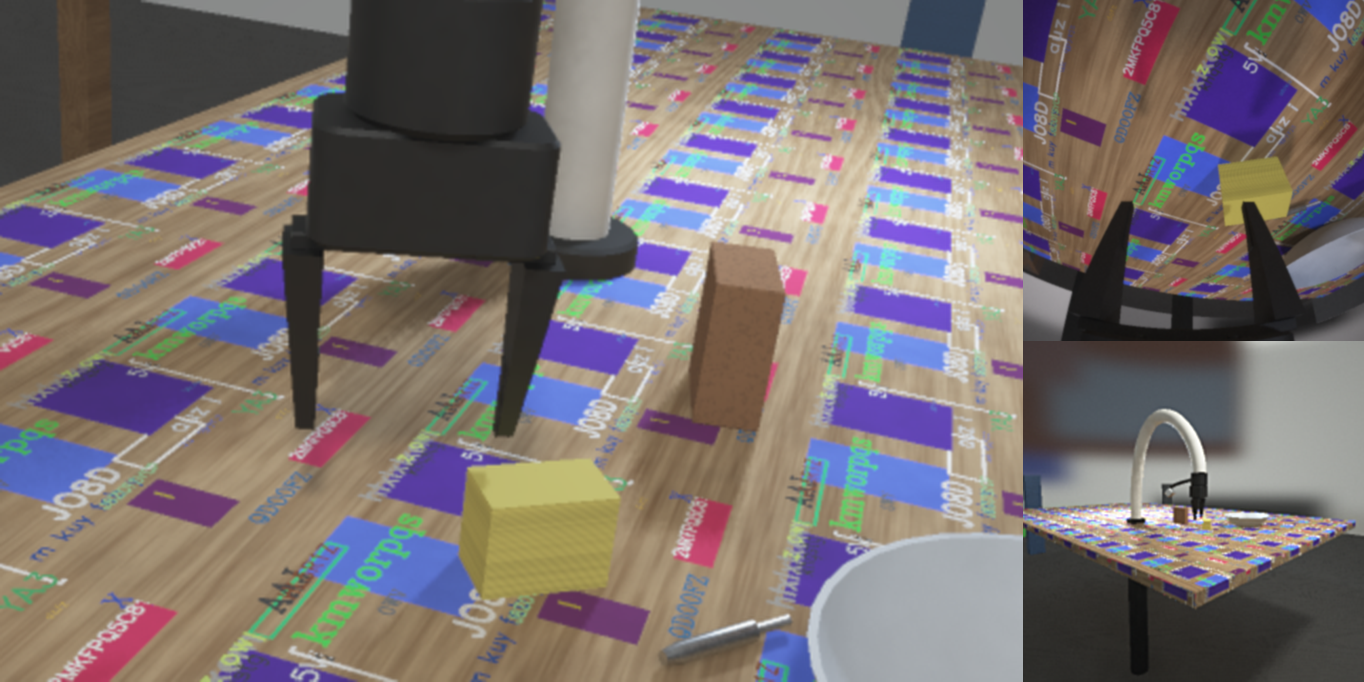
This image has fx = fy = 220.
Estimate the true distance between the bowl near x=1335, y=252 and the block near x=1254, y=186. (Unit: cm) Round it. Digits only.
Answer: 28
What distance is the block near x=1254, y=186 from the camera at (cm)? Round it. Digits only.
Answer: 15
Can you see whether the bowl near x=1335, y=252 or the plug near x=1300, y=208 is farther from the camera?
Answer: bowl
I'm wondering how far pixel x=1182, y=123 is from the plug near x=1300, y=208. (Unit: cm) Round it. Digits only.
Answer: 15
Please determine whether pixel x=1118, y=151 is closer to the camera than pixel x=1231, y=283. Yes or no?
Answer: yes
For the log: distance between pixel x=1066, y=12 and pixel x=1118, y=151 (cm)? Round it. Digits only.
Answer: 11
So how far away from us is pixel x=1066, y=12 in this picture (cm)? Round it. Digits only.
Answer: 9
